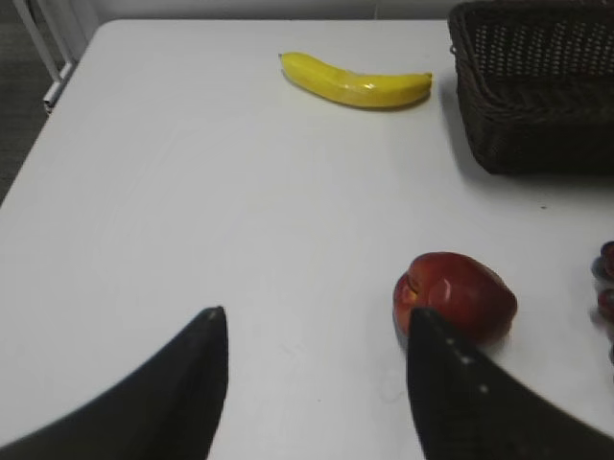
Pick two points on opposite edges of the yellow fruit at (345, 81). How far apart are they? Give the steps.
Real size ~ 16.9 cm
Edges: (285, 72), (426, 95)
Size in the image = sqrt((426 - 285)**2 + (95 - 72)**2) = 143 px
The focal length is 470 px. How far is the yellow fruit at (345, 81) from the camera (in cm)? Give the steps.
Distance = focal length * real size / size in the image = 470 * 16.9 / 143 = 55.5 cm
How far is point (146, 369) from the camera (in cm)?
8.7
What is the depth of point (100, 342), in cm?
37.6
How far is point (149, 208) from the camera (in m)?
0.458
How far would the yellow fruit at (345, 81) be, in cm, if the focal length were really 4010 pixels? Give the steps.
Distance = focal length * real size / size in the image = 4010 * 16.9 / 143 = 473.9 cm
